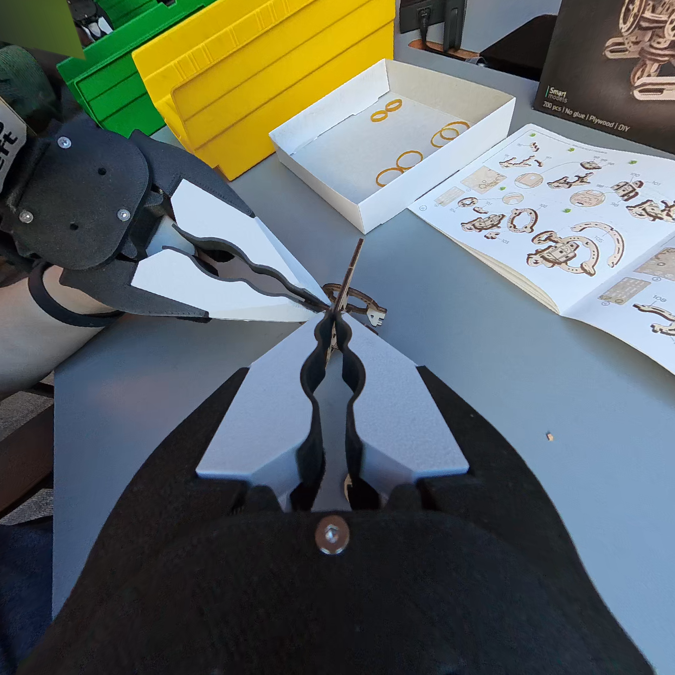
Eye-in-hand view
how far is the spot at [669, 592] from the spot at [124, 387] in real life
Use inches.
14.3
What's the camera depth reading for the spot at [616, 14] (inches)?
7.7
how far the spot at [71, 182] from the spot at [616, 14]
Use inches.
14.1
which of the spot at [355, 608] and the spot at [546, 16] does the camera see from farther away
spot at [546, 16]
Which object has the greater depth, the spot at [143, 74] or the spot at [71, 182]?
spot at [143, 74]
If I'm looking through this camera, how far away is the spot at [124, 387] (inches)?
10.0
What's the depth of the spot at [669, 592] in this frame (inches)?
4.8
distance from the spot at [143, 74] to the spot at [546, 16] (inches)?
20.6
